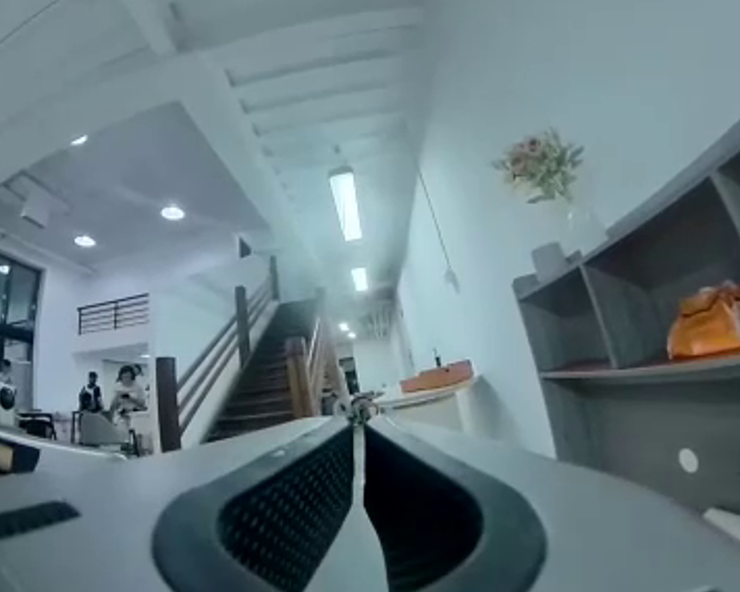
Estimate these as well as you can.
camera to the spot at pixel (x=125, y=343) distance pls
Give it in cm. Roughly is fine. 394 cm
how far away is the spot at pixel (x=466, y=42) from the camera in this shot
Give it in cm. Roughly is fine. 94 cm
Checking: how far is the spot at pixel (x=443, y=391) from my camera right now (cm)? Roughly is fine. 128 cm
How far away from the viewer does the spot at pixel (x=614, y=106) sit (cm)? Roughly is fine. 46 cm
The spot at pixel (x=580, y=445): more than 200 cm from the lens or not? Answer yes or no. no
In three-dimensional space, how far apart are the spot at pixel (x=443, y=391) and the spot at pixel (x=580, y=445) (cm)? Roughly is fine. 60 cm
